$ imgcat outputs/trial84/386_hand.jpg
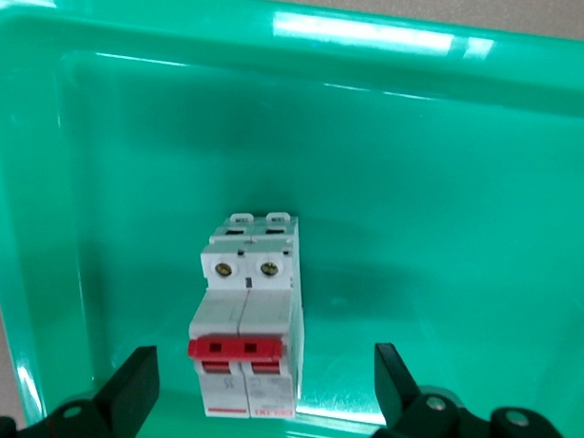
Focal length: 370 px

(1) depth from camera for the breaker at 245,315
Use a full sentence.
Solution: The distance from the camera to the breaker at 245,315 is 132 mm.
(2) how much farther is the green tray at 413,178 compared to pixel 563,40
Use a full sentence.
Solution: The difference in camera distance, the green tray at 413,178 minus pixel 563,40, is 46 mm.
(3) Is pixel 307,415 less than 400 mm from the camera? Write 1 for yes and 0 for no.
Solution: 1
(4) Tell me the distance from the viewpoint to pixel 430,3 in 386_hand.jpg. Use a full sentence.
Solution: From where the picture was taken, pixel 430,3 in 386_hand.jpg is about 141 mm away.
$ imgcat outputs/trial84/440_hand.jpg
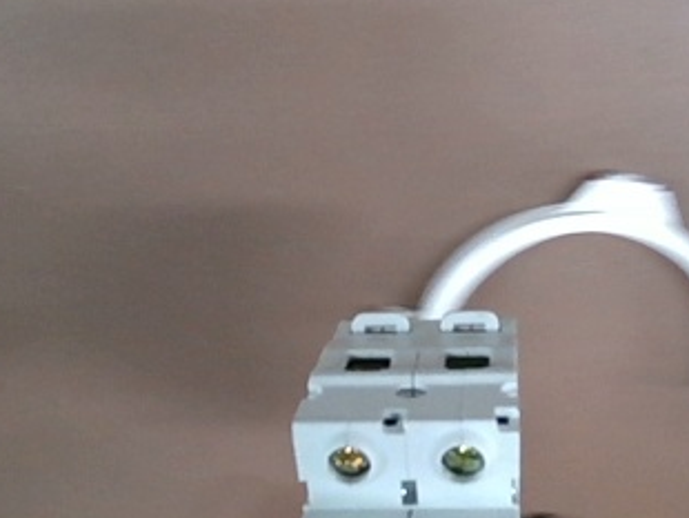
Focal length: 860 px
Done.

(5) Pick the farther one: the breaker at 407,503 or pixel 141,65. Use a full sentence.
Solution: Between the breaker at 407,503 and pixel 141,65, the one lying at greater depth is pixel 141,65.
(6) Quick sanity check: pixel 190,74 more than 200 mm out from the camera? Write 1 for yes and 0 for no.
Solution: 1
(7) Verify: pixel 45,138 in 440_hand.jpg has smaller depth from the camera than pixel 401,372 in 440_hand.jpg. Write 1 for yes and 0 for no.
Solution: 0
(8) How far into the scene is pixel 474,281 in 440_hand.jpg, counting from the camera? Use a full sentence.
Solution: Pixel 474,281 in 440_hand.jpg appears at a camera distance of 299 mm.
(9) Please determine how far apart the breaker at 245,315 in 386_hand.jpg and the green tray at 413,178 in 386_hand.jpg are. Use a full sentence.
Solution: Going straight from the breaker at 245,315 in 386_hand.jpg to the green tray at 413,178 in 386_hand.jpg covers 96 mm.
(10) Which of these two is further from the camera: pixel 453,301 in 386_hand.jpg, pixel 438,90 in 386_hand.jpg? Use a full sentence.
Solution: Checking pixel 453,301 in 386_hand.jpg against pixel 438,90 in 386_hand.jpg, the farther from the camera turns out to be pixel 453,301 in 386_hand.jpg.
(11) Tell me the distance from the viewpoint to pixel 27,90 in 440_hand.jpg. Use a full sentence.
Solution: The distance from the camera to pixel 27,90 in 440_hand.jpg is 317 mm.
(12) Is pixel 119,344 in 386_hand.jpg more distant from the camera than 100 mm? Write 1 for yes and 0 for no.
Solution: 1
